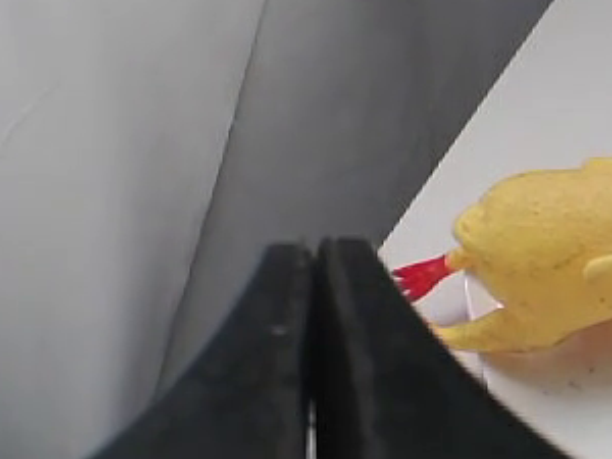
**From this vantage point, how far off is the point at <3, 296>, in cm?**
Approximately 80.9cm.

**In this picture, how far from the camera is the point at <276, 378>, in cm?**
Approximately 8.6cm.

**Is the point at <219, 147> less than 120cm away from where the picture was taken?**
Yes.

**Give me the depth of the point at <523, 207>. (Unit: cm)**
Approximately 49.9cm.

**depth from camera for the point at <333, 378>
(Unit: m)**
Approximately 0.099m.

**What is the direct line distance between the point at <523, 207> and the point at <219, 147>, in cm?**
Approximately 42.3cm.

